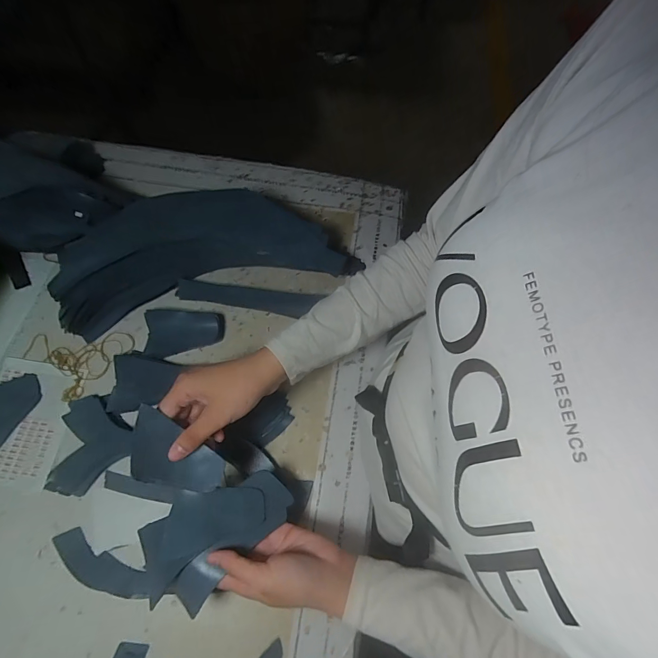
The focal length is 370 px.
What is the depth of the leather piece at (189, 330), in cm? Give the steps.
Endpoints: (147, 333), (224, 333)
True size ≈ 10.0 cm
Apparent size = 224 - 147 = 77 px
Distance from the camera = focal length × true size / apparent size = 370 × 10.0 / 77 = 48.1 cm
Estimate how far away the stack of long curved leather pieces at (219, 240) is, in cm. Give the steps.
Endpoints: (51, 295), (323, 225)
True size ≈ 37.4 cm
Apparent size = √((323 - 51)² + (295 - 225)²) = 281 px
Distance from the camera = focal length × true size / apparent size = 370 × 37.4 / 281 = 49.2 cm
